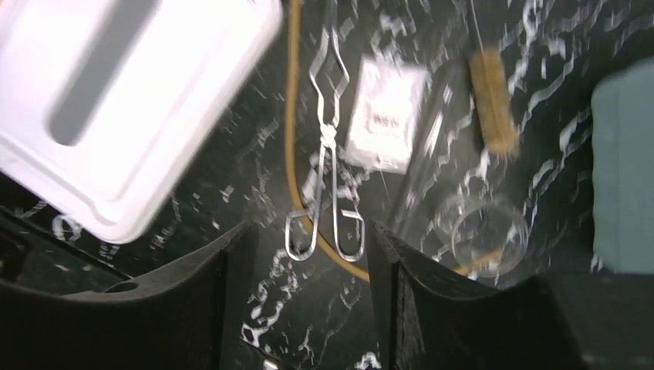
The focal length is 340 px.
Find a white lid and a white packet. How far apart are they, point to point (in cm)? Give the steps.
White lid: pixel (126, 71), depth ≈ 29.9 cm
White packet: pixel (391, 84), depth ≈ 30.2 cm
Difference across the image ≈ 24.0 cm
Depth difference = 30.2 - 29.9 = 0.3 cm
Straight-line distance = √(difference across the image² + depth difference²) = √(24.0² + 0.3²) = 24.0 cm
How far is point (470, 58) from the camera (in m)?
0.296
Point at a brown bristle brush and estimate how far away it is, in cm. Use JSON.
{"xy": [487, 65], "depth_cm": 28.4}
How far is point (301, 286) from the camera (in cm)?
33.9
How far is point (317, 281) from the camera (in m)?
0.338
